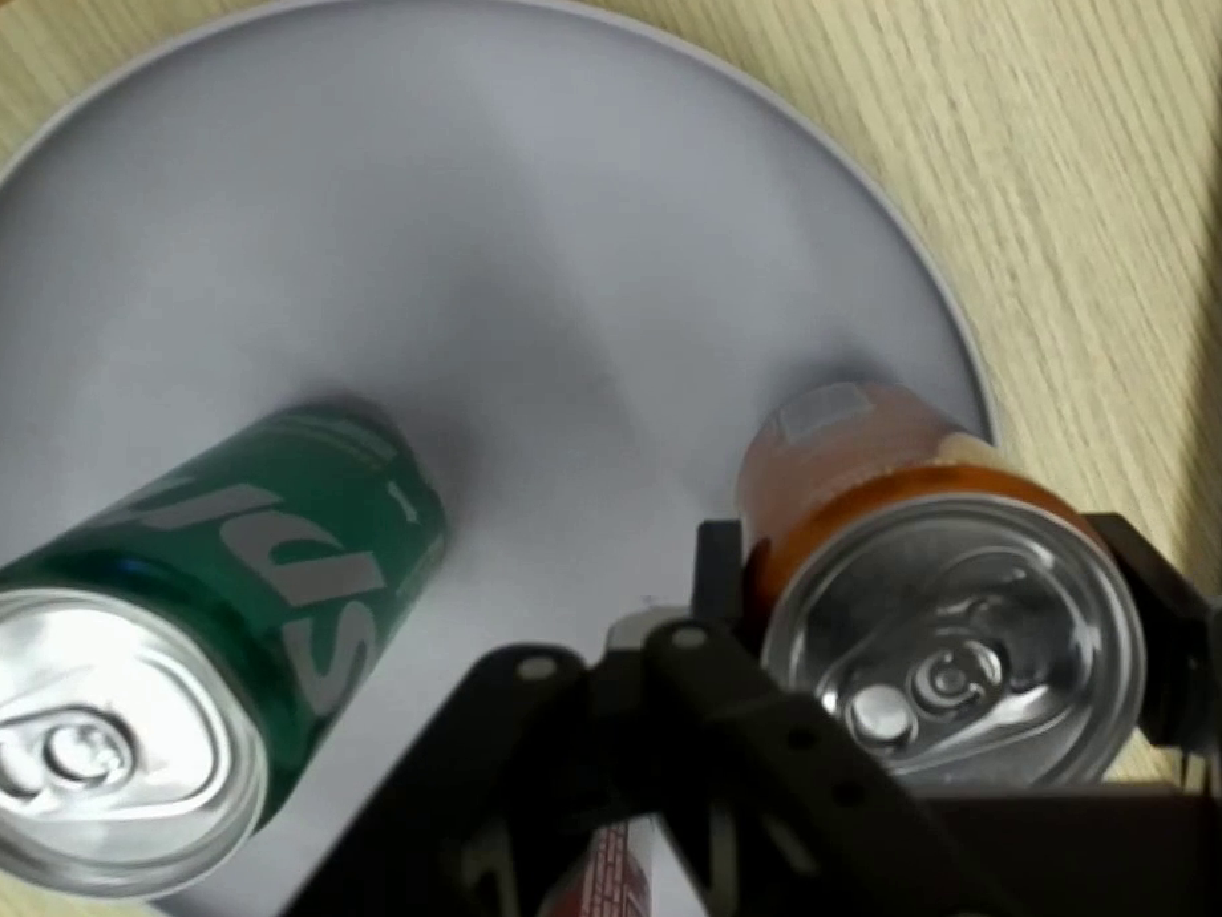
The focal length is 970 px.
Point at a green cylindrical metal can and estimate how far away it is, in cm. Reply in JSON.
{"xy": [209, 630], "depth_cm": 14.9}
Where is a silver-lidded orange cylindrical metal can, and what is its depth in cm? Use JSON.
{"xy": [938, 617], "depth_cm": 14.3}
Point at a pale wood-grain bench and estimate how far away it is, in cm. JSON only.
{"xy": [1104, 253], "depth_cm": 24.6}
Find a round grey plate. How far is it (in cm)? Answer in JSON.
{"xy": [433, 226], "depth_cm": 23.1}
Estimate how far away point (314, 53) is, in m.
0.215
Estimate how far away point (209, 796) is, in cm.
15.2
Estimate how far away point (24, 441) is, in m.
0.238
